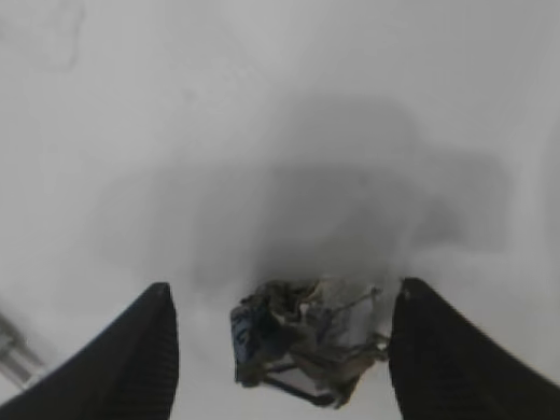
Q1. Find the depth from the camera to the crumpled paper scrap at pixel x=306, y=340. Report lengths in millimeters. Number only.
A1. 116

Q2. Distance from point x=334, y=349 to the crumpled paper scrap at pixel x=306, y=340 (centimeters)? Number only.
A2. 0.7

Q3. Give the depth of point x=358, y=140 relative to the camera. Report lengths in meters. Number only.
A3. 0.122

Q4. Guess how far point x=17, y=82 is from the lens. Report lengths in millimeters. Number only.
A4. 122

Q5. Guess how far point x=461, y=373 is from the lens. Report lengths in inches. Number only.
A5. 3.2

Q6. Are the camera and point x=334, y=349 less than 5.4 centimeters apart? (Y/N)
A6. N

